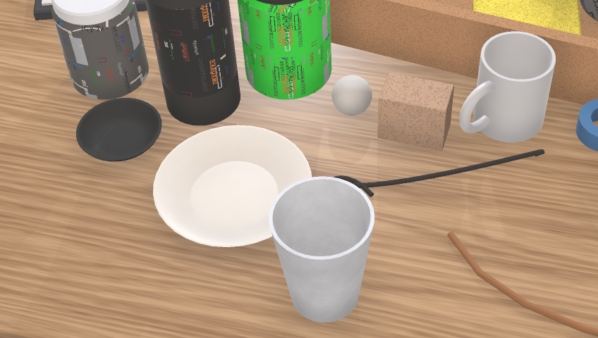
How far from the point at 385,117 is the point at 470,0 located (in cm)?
22.9

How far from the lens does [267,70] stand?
100.0 cm

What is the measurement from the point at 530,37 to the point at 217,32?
29.5cm

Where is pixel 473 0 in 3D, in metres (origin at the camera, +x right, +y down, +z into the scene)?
(0.185, -0.179, 1.079)

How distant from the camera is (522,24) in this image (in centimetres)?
98.2

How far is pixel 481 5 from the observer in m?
1.070

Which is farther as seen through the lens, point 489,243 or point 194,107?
point 194,107

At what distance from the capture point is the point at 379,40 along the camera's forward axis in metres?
1.057

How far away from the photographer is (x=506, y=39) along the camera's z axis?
0.968 metres

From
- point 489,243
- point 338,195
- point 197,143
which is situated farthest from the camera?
point 197,143

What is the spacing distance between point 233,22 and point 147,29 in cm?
9.4

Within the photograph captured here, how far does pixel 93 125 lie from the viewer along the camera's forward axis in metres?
1.010

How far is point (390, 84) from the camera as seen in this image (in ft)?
3.159

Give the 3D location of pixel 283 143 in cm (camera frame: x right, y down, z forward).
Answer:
(-1.5, -2.5, 97.0)

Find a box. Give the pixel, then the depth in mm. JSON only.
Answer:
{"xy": [415, 111], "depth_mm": 949}

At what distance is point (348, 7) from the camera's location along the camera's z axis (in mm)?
1041

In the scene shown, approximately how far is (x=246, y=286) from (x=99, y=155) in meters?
0.212

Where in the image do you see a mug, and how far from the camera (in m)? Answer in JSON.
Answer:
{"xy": [507, 97], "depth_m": 0.939}

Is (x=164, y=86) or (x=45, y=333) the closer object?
(x=45, y=333)
